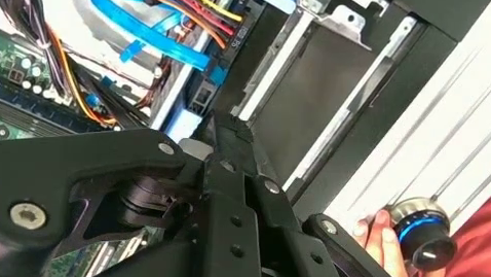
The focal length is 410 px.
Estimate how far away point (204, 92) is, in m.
0.217
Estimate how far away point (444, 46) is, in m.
0.189
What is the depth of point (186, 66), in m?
0.216
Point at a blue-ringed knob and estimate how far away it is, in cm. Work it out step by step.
Pixel: (421, 235)
Opposite edges: (412, 198), (436, 270)
Size in pixels = √((436 − 412)² + (270 − 198)²) = 76 px
Real size ≈ 7.8 cm
Distance from the camera = focal length × real size ÷ size in pixels = 410 × 7.8 ÷ 76 = 42.1 cm
